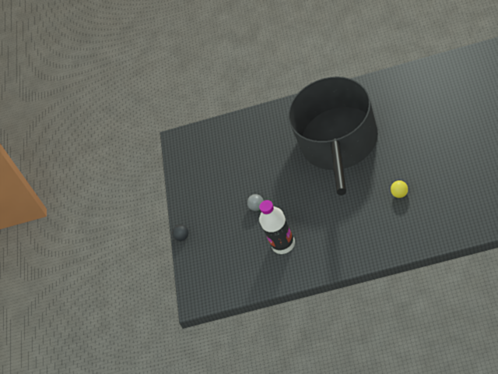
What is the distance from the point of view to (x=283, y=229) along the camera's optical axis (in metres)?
2.704

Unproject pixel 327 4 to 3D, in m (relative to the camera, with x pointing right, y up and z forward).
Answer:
(0.293, 0.685, 4.463)

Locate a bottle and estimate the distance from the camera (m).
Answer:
(276, 228), 2.687 m

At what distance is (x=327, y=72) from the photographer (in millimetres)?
4263

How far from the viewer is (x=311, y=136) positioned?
9.653ft

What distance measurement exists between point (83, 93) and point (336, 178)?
206.7 centimetres

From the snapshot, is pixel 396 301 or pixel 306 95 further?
pixel 396 301

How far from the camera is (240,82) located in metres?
4.352

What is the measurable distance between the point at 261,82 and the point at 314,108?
1.385 metres

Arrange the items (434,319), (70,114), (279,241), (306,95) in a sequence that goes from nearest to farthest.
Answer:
1. (279,241)
2. (306,95)
3. (434,319)
4. (70,114)

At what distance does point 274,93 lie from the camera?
4275mm

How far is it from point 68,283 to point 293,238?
1459mm

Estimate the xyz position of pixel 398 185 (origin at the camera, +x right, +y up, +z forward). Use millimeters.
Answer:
(343, 3, 2742)

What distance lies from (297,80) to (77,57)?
941 millimetres

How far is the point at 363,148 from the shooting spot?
2837mm

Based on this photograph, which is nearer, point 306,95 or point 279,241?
point 279,241

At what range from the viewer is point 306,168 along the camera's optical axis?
9.494ft

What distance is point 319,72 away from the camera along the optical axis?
168.32 inches
